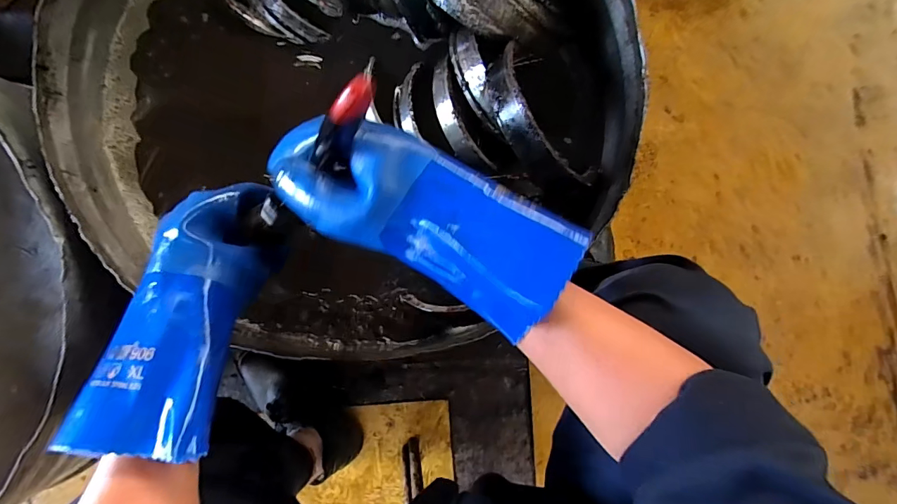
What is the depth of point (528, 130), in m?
0.407
